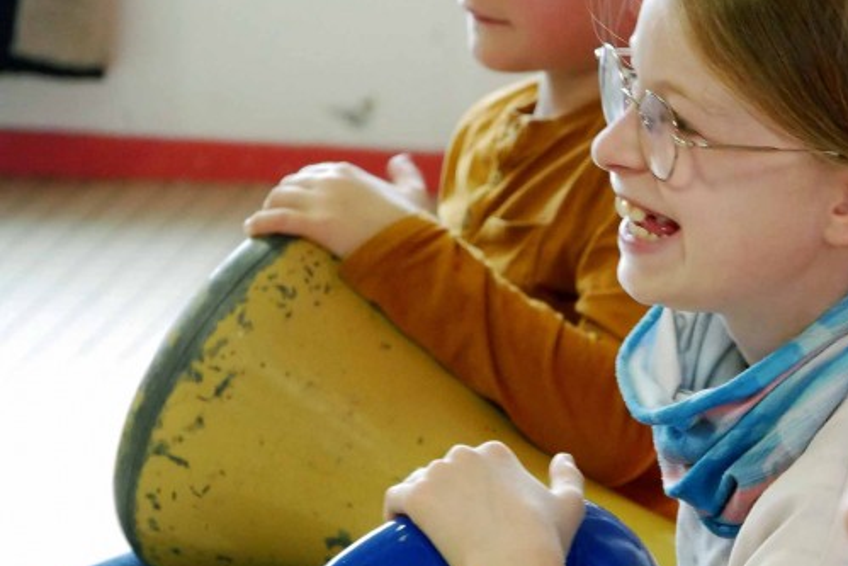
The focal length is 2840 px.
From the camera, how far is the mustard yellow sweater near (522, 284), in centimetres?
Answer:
176.3 centimetres
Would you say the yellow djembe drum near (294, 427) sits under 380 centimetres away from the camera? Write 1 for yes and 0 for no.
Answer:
1
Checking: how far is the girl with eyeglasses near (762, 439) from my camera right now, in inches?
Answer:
51.9 inches
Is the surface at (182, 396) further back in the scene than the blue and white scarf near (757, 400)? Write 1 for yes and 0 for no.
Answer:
1
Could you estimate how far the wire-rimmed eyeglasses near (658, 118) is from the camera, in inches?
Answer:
53.9 inches
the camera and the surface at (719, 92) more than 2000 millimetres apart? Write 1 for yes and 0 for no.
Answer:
0
